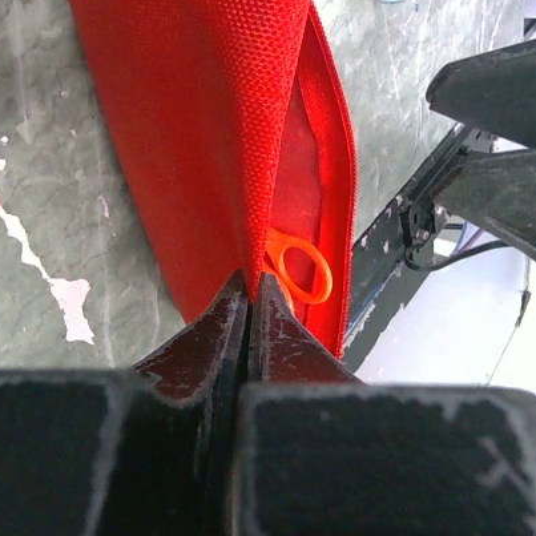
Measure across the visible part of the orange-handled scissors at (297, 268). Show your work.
True size: about 2.2 cm
Opposite edges: (294, 296), (302, 238)
Size in the image = sqrt((302 - 294)^2 + (296 - 238)^2) = 59 px
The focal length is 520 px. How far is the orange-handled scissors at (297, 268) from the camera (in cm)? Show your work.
Depth = focal length * true size / size in the image = 520 * 2.2 / 59 = 19.4 cm
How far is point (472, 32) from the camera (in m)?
0.497
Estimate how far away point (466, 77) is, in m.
0.143
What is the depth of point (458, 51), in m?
0.479
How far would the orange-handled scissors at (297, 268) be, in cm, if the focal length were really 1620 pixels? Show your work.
Depth = focal length * true size / size in the image = 1620 * 2.2 / 59 = 60.4 cm
